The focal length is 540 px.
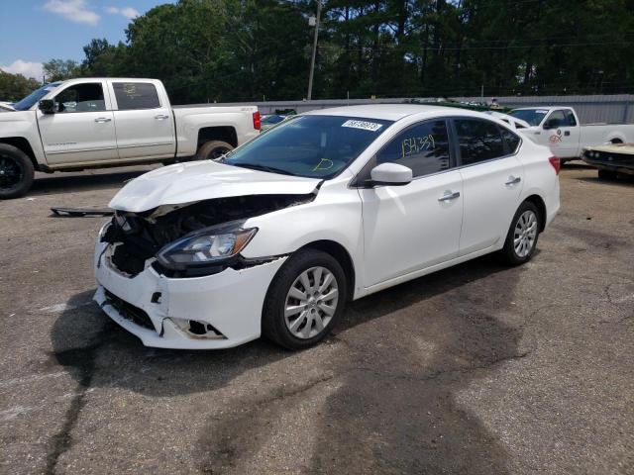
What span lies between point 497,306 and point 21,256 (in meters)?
4.99

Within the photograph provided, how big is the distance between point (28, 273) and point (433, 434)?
434 cm

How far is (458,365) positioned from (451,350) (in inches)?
8.6

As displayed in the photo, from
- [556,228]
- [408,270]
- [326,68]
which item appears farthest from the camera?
[326,68]

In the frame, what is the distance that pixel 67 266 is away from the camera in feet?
18.3

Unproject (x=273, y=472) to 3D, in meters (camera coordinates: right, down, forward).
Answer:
(-0.21, 1.13, 2.60)

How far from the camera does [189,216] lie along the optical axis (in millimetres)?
3926

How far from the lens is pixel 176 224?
3.86 meters

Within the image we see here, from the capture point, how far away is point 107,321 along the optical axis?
13.9ft

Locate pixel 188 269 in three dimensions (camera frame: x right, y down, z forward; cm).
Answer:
(-78, 20, 331)

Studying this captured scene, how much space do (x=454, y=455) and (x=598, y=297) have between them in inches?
115

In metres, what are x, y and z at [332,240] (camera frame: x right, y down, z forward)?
(0.11, 0.02, 3.79)

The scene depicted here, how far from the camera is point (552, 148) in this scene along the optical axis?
14.0 metres

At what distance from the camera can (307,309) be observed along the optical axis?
371 centimetres

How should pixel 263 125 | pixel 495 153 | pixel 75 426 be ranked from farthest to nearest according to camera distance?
1. pixel 263 125
2. pixel 495 153
3. pixel 75 426

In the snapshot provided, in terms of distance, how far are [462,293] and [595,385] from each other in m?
1.67

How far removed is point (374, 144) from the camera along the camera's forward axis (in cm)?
418

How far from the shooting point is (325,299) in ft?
12.4

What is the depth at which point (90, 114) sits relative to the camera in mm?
9609

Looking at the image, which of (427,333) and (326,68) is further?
(326,68)

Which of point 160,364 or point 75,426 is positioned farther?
point 160,364

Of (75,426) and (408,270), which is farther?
(408,270)

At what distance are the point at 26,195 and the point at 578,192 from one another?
10441mm
